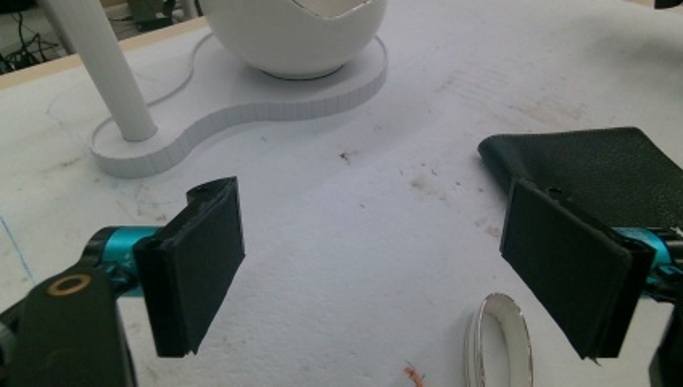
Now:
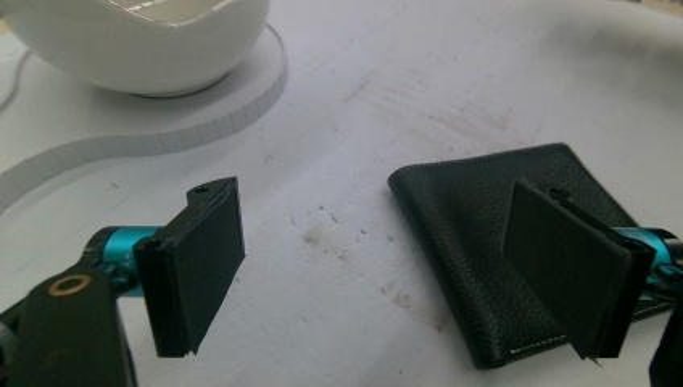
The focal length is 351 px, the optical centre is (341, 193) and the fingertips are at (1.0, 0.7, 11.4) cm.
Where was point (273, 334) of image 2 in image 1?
[393, 243]
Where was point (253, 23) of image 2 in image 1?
[372, 26]
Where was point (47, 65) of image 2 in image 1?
[220, 49]
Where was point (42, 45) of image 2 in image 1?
[226, 32]
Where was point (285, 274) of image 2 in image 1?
[399, 206]
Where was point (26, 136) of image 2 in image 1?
[202, 100]
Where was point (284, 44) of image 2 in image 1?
[386, 48]
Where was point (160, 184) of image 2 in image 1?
[296, 141]
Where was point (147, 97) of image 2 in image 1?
[283, 79]
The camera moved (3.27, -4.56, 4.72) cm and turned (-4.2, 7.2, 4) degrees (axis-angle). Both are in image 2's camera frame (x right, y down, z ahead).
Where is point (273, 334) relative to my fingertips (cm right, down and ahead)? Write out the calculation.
Match in image 1: (393, 243)
Lens distortion: small
Without the rotation = (393, 243) rotated by (4.2, -7.2, -4) degrees = (351, 214)
Shift in y = 214 - 334 = -120 px
Pixels from centre = 214 - 193 = 21 px
Depth = (focal length * move down - pixels from centre * move ahead) / shift = (351 * (-4.56) - 21 * 4.72) / (-120) = (-1600.56 - 99.12) / (-120) = -1699.68 / (-120) = 14.2 cm
Right of the camera = (x - centre x) * depth / focal length = (273 - 341) * 14.2 / 351 = -2.8 cm
Down from the camera = (y - centre y) * depth / focal length = (334 - 193) * 14.2 / 351 = 5.7 cm
From the fingertips = (right, down, depth) - fingertips = (-2.8, 5.7, 14.2) - (1.0, 0.7, 11.4) = (-3.8, 5.0, 2.8) cm
Is that point where the fingertips would close? no
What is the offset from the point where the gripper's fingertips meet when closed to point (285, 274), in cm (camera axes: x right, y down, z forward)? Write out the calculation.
Match in image 1: (399, 206)
Lens distortion: small
Without the rotation = (399, 206) rotated by (4.2, -7.2, -4) degrees = (354, 178)
Shift in y = 178 - 274 = -96 px
Pixels from centre = 178 - 193 = -15 px
Depth = (focal length * move down - pixels from centre * move ahead) / shift = (351 * (-4.56) - (-15) * 4.72) / (-96) = (-1600.56 - (-70.8)) / (-96) = -1529.76 / (-96) = 15.9 cm
Right of the camera = (x - centre x) * depth / focal length = (285 - 341) * 15.9 / 351 = -2.5 cm
Down from the camera = (y - centre y) * depth / focal length = (274 - 193) * 15.9 / 351 = 3.7 cm
From the fingertips = (right, down, depth) - fingertips = (-2.5, 3.7, 15.9) - (1.0, 0.7, 11.4) = (-3.5, 3.0, 4.5) cm
Is that point where the fingertips would close? no
